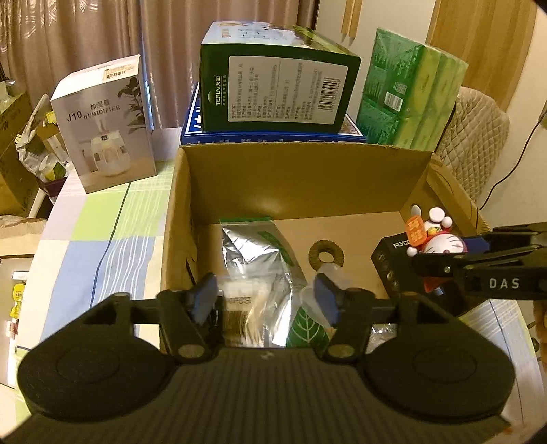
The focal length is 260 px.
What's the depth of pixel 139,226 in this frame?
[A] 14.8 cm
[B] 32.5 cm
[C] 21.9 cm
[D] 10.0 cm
B
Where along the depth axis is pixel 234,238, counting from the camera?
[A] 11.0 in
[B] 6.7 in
A
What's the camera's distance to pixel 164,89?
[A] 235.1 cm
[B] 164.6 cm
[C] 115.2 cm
C
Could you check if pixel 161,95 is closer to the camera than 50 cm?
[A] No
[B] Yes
A
